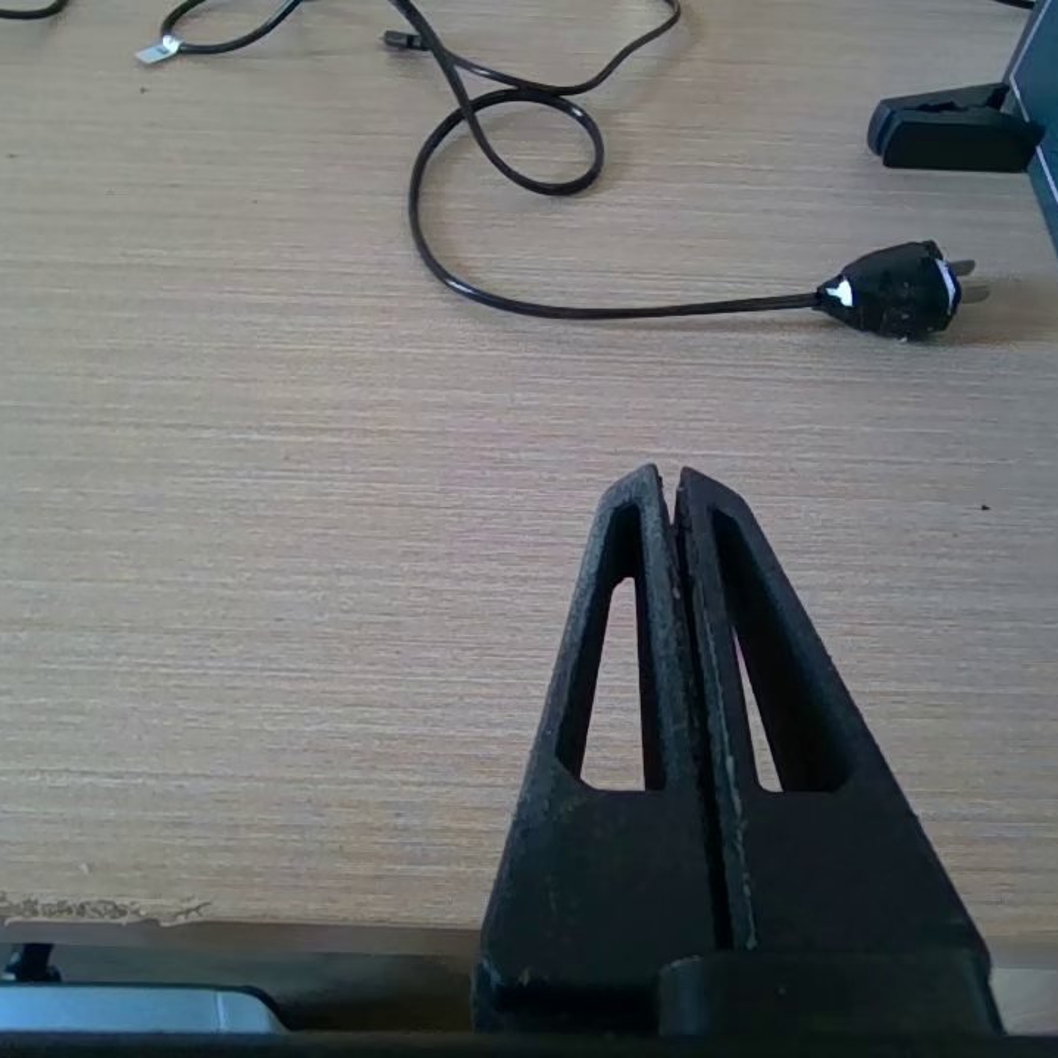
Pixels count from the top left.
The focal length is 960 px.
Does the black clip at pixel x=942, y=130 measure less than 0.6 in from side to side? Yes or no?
no
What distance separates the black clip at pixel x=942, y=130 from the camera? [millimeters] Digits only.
357
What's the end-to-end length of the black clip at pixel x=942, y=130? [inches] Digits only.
2.5
